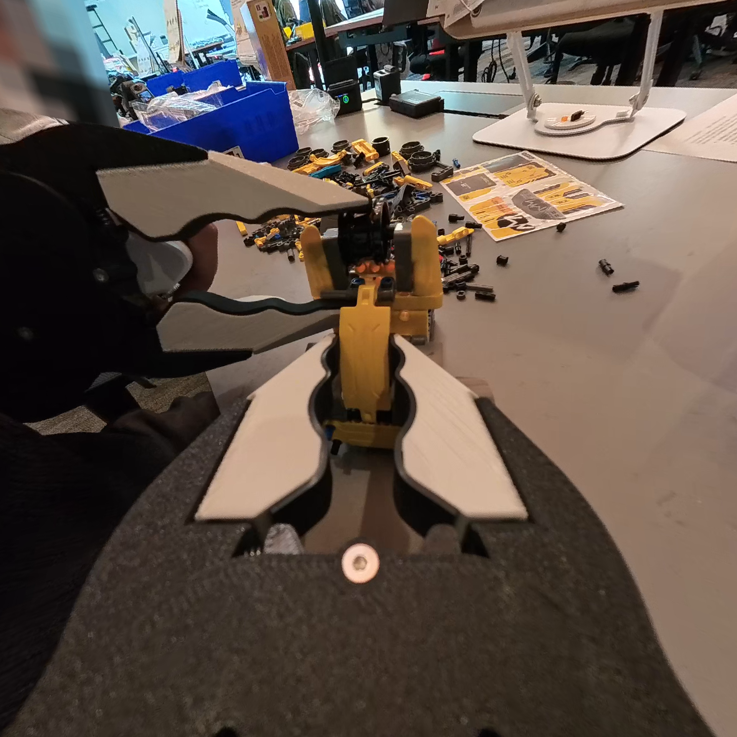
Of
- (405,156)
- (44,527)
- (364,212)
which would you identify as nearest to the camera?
(364,212)

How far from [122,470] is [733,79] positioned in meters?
3.968

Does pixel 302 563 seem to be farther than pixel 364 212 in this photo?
No

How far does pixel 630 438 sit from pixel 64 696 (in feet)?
0.732

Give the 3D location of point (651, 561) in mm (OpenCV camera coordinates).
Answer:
(124, 85, 135)

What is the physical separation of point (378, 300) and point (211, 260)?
0.107 metres

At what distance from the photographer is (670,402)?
0.176 m

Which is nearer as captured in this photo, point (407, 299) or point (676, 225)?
point (407, 299)

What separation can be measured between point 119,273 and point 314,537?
15.7 centimetres

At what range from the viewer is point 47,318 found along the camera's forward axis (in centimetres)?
13.0

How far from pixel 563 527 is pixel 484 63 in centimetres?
424.5

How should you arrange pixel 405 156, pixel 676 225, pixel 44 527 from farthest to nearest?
pixel 405 156
pixel 676 225
pixel 44 527

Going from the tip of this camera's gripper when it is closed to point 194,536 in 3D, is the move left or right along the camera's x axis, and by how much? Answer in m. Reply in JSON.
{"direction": "left", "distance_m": 0.034}

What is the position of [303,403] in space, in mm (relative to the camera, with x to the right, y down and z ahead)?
(-19, 11, 93)

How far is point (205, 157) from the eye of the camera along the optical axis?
0.392 ft

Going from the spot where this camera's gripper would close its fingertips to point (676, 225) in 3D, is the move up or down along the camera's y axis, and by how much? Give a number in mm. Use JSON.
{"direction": "up", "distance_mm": 110}

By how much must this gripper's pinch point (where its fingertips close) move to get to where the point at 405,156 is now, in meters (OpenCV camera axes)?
(0.057, -0.316, 0.330)

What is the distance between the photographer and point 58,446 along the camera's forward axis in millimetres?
232

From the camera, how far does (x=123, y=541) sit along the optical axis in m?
0.059

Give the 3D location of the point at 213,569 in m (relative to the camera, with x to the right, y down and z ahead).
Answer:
(-0.026, 0.034, 0.052)

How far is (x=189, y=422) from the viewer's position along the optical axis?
14.72 inches

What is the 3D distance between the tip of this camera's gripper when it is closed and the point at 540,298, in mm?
171

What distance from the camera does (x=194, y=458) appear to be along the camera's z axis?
75 mm

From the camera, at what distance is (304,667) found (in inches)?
1.63

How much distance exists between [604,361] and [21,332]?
30.6 centimetres

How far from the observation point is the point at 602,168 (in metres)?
0.356

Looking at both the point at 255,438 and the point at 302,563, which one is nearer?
the point at 302,563
